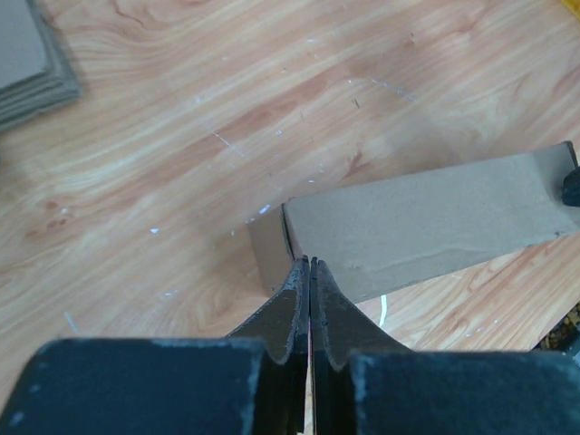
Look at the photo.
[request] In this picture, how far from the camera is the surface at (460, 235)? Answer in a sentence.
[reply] The range from the camera to the surface at (460, 235) is 188 mm.
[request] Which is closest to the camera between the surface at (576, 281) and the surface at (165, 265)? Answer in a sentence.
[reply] Weighing the surface at (576, 281) against the surface at (165, 265) for camera distance, the nearer is the surface at (165, 265).
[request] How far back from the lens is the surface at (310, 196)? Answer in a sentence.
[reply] Measured from the camera, the surface at (310, 196) is 172 mm away.
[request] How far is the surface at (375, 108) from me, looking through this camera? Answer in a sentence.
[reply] From the lens, the surface at (375, 108) is about 292 mm away.
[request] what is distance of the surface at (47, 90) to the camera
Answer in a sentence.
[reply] Seen from the camera, the surface at (47, 90) lies at a depth of 212 mm.
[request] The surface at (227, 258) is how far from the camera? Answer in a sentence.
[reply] In camera coordinates, the surface at (227, 258) has a depth of 255 mm.
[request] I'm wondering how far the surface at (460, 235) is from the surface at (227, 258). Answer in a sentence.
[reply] The real-world distance between the surface at (227, 258) and the surface at (460, 235) is approximately 142 mm.
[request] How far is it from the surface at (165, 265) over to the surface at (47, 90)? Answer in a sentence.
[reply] Between the surface at (165, 265) and the surface at (47, 90), the distance is 114 mm.
